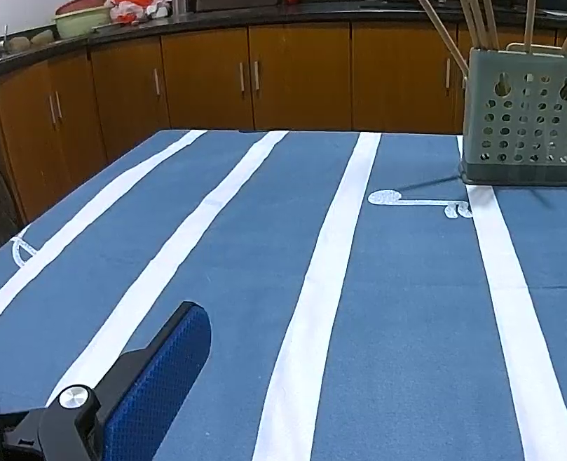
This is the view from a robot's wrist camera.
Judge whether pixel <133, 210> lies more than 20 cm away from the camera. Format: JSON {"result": true}
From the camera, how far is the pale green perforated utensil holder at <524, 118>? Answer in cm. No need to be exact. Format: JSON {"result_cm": 37}
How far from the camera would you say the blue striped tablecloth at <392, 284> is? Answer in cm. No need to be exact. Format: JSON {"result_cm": 30}
